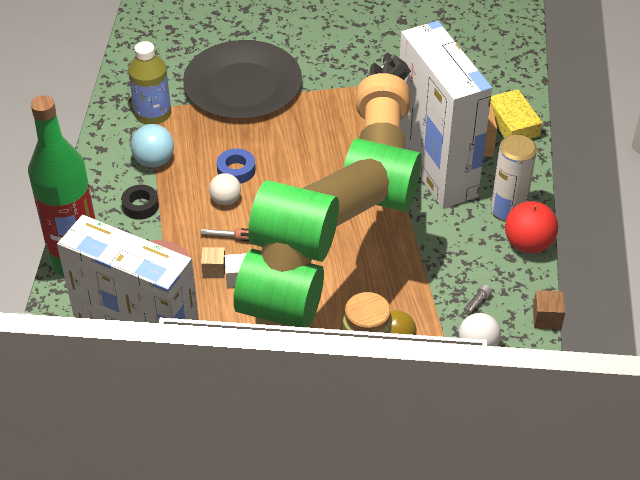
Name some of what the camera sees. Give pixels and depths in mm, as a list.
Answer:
- block (213, 262): 1801 mm
- ball (225, 189): 1884 mm

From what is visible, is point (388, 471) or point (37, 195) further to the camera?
point (37, 195)

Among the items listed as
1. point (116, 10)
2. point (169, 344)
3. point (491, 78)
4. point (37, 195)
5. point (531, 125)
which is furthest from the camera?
point (116, 10)

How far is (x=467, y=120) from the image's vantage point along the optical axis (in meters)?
1.79

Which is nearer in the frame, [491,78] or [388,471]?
[388,471]

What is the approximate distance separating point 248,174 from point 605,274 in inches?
41.04

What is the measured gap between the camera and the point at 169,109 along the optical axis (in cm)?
204.2

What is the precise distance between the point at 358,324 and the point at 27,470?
510mm

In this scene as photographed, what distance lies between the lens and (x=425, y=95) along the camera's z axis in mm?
1840

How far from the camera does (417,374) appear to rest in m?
1.06

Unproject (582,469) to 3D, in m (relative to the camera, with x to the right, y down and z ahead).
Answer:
(0.237, 0.207, 1.146)

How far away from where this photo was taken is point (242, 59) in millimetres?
2137

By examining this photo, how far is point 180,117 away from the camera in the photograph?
6.725ft

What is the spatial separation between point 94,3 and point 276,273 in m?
1.95

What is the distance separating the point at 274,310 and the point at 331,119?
0.57m

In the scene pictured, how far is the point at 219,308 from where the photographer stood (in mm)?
1784

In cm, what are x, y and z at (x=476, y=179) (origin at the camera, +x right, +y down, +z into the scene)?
(23.4, -9.0, 189.8)

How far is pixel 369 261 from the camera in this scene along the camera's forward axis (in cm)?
184.3
